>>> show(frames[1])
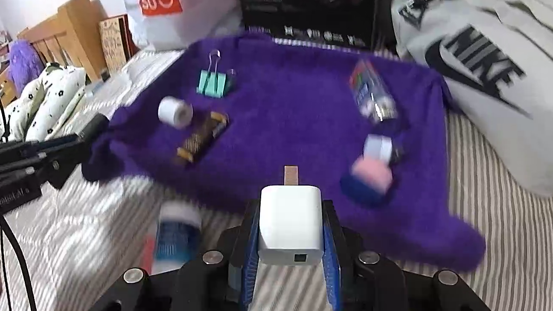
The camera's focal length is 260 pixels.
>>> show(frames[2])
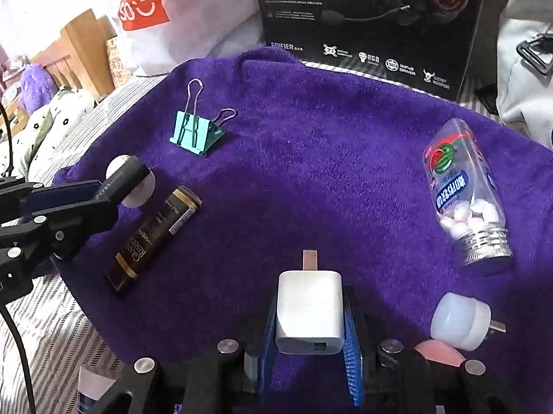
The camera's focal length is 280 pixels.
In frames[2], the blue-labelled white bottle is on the right.
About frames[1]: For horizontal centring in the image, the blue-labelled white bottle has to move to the right.
